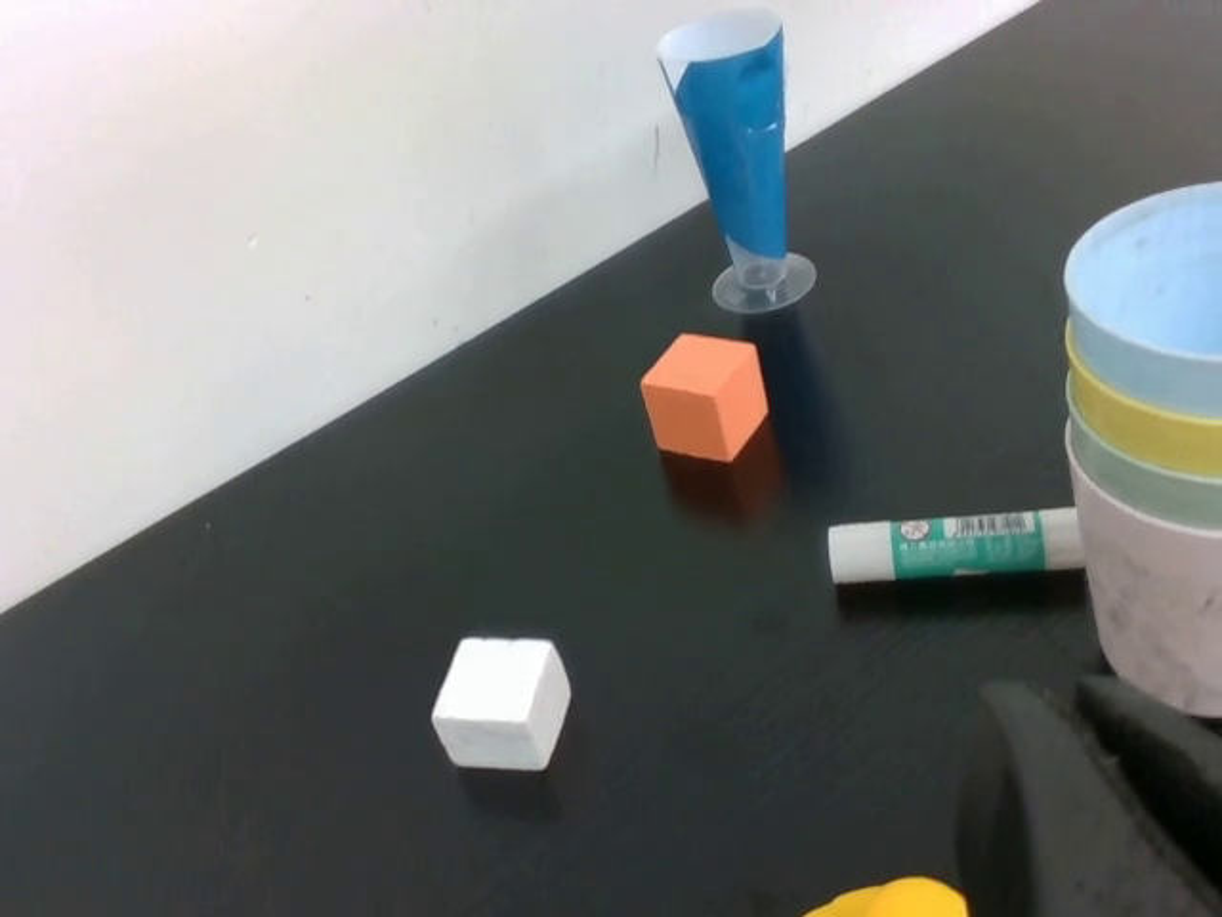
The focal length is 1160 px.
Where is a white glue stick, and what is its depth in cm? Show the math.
Pixel: (955, 547)
Edges: (952, 517), (957, 576)
Span in the image = √((957 − 952)² + (576 − 517)²) = 59 px
Actual span ≈ 2.0 cm
Depth = focal length × actual span / span in the image = 1160 × 2.0 / 59 = 39.3 cm
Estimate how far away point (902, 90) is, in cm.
77.0
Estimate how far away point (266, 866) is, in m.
0.39
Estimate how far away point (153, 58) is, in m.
0.49
